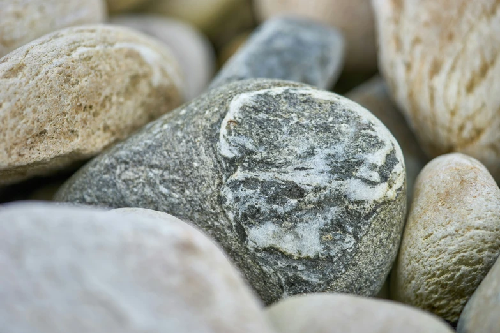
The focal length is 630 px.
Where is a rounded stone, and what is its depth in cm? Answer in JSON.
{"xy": [268, 184], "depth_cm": 15.0}
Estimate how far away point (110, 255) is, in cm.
12.4
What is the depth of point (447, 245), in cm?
15.1
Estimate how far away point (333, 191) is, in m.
0.148
